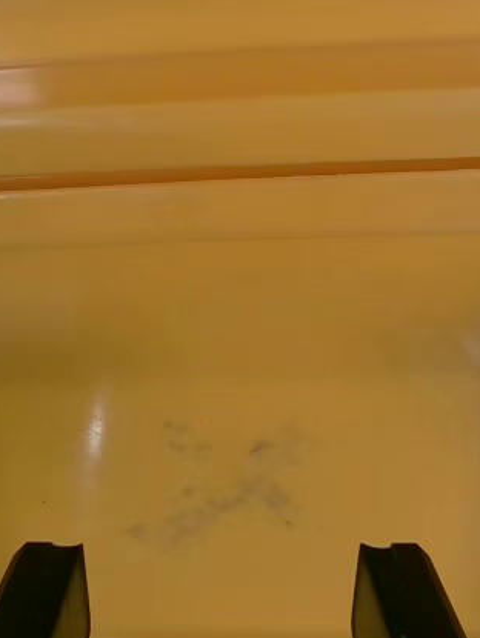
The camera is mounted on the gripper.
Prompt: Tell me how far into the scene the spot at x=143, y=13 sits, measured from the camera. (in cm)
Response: 17.6 cm.

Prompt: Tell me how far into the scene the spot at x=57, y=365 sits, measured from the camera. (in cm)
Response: 23.9 cm.

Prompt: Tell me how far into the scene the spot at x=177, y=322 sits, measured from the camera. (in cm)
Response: 22.7 cm.

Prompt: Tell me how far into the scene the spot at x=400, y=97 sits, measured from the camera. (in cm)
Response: 12.5 cm.

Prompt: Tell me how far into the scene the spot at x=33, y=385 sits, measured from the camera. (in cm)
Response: 24.4 cm.

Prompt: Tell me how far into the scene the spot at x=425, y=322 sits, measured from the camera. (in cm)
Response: 22.3 cm.

